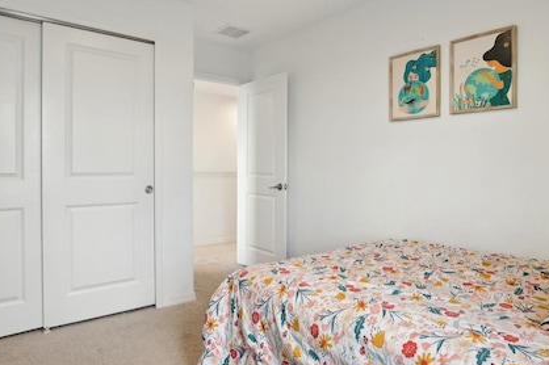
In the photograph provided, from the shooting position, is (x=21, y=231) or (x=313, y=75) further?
(x=313, y=75)

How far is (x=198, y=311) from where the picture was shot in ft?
9.47

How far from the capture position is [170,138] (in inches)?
118

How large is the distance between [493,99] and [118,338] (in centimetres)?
281

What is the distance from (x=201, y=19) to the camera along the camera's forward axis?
3.42m

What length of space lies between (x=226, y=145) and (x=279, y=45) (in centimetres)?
212

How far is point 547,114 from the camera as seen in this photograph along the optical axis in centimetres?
213

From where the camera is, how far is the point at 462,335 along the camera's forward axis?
1140mm

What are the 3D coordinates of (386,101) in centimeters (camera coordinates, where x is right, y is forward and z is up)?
(89, 296, 64)

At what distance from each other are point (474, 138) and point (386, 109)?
0.72 metres

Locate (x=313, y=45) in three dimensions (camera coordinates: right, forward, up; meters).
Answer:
(0.37, 3.56, 1.31)

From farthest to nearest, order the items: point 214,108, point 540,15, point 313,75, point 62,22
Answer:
point 214,108
point 313,75
point 62,22
point 540,15

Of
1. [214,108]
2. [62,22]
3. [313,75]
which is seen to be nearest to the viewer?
[62,22]

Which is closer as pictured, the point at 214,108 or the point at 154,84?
the point at 154,84

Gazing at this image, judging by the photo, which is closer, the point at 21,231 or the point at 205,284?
the point at 21,231

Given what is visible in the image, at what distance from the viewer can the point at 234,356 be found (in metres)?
1.77

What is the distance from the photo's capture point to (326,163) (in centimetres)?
347

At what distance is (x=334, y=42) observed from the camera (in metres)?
3.36

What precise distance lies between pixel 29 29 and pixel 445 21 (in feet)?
9.15

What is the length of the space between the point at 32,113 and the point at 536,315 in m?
2.90

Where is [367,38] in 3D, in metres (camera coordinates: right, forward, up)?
(0.77, 3.08, 1.19)

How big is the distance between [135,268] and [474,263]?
2.32 m

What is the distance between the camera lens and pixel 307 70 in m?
3.63
